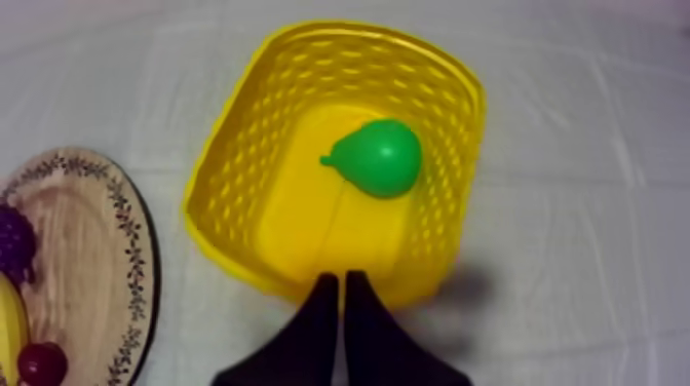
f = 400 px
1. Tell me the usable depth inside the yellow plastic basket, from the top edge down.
around 4.1 inches
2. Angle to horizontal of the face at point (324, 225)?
around 0 degrees
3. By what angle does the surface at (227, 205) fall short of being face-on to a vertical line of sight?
around 79 degrees
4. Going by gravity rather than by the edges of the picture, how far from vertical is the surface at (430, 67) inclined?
around 8 degrees
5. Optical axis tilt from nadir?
around 20 degrees
